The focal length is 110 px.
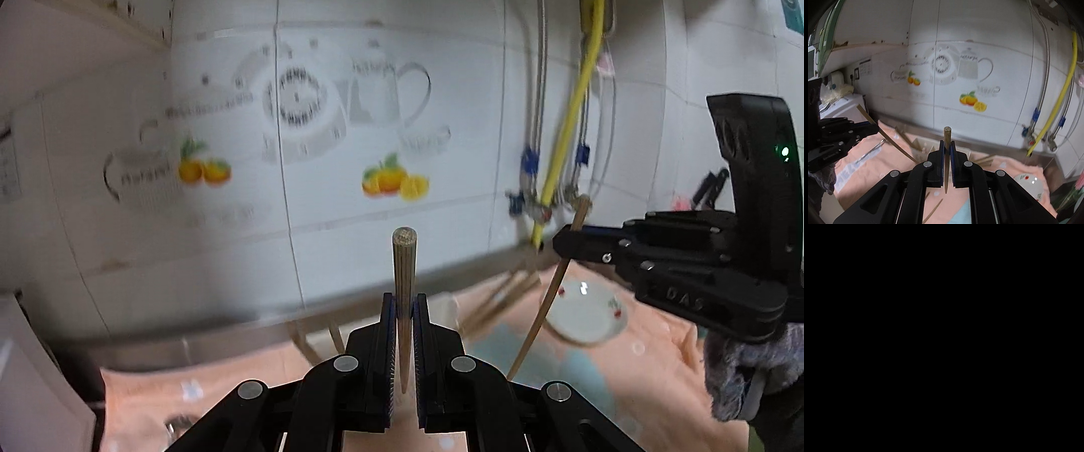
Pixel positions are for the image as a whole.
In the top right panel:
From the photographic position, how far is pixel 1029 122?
0.305 metres

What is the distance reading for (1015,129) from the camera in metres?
0.339

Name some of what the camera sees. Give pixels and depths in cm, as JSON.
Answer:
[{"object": "white utensil holder", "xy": [927, 146], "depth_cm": 37.5}, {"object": "metal utensil", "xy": [872, 149], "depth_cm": 42.5}]

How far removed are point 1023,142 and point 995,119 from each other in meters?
0.174

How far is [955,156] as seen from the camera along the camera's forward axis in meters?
0.091

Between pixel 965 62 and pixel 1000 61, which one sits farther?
pixel 965 62

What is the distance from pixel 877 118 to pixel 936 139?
0.410 metres

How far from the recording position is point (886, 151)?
1.472 ft

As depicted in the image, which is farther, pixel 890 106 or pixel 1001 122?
pixel 890 106

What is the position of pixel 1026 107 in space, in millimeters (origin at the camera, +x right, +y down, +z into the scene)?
(281, -33, 291)

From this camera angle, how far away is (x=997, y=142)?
0.391 meters

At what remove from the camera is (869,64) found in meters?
0.440

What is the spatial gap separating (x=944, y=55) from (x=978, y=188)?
36.5cm

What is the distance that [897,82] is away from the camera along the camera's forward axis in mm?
429

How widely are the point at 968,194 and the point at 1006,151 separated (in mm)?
229

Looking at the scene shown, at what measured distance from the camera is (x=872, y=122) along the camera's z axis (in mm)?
144

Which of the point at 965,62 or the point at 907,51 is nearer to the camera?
the point at 965,62

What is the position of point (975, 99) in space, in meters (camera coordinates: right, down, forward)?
(0.102, -0.059, 0.351)
